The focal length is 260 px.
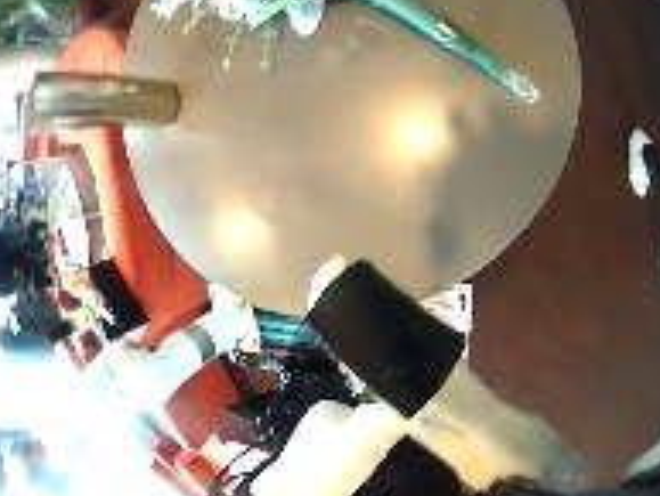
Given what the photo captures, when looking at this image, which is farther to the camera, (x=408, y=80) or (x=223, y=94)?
(x=223, y=94)

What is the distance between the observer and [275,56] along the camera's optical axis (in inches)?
12.86

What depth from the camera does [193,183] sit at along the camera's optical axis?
18.09 inches

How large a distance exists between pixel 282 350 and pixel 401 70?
0.609 meters

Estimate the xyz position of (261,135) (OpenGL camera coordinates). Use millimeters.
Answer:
(-103, 180, -376)

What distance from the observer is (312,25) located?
288mm

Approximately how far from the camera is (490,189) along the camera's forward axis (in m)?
0.286

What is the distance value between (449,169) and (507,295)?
3.421 feet

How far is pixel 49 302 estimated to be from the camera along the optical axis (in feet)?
0.551

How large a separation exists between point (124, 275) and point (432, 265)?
1226 millimetres

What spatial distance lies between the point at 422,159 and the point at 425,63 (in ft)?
0.394

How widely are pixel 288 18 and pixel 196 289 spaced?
1395 mm

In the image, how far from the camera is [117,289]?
2.968ft

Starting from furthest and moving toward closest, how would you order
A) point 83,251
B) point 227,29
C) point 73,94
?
point 83,251 > point 227,29 > point 73,94

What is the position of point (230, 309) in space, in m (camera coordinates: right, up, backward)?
(-0.234, -0.150, -0.577)

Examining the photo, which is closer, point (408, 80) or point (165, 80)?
point (408, 80)

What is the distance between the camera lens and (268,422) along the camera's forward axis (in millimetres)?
362

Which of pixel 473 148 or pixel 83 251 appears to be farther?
pixel 83 251

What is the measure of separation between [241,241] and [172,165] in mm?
237

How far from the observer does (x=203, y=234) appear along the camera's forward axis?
0.486 meters

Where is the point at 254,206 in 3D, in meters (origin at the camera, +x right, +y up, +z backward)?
(-0.126, 0.070, -0.420)

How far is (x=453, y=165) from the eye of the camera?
0.295 m

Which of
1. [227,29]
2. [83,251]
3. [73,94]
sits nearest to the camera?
[73,94]
